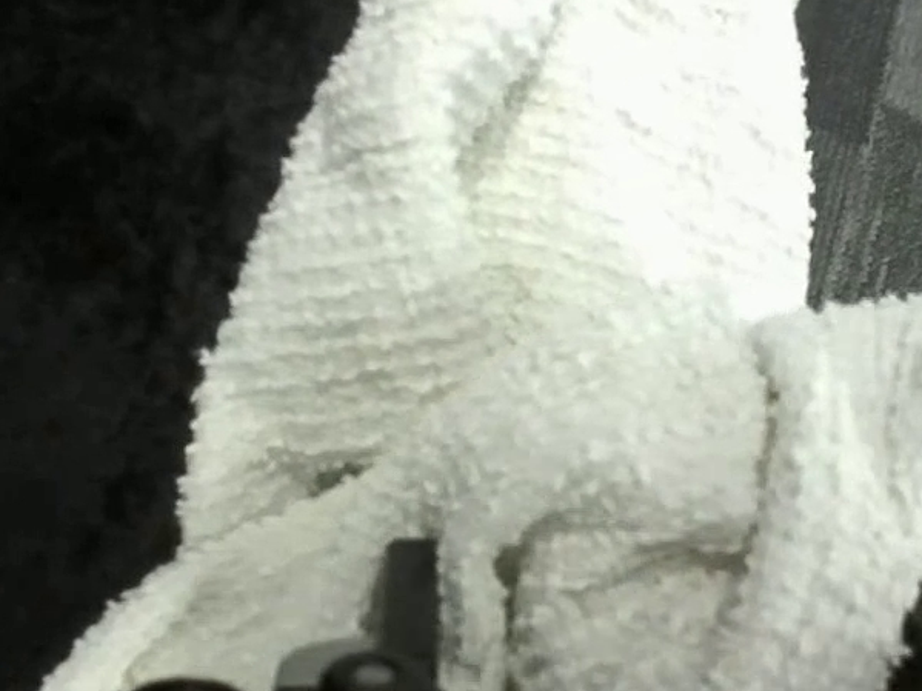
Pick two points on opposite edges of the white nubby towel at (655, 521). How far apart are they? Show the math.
Physical span ≈ 10.8 cm
Opposite edges: (220, 331), (900, 629)
Span in pixels = √((900 - 220)² + (629 - 331)²) = 742 px
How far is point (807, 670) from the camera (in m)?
0.14
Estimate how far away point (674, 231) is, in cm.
21.3
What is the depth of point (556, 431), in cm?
15.5
